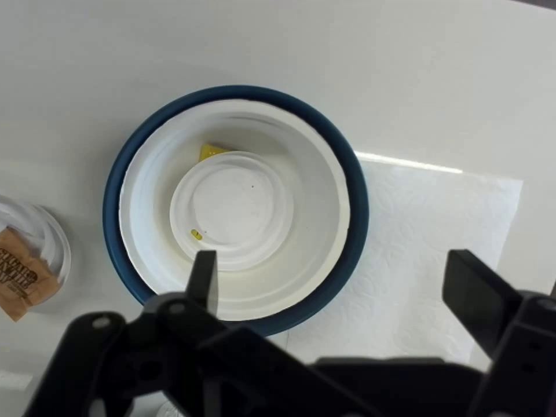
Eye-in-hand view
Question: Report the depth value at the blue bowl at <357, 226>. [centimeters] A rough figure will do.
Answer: That's 30 centimeters.

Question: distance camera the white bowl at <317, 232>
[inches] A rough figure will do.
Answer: 13 inches.

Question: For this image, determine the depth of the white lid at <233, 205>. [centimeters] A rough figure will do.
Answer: It's about 34 centimeters away.

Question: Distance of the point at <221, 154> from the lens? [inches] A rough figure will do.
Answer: Somewhere near 13 inches.

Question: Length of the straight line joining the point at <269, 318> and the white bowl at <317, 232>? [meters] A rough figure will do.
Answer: 0.07 meters

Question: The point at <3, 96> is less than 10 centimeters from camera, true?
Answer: No.

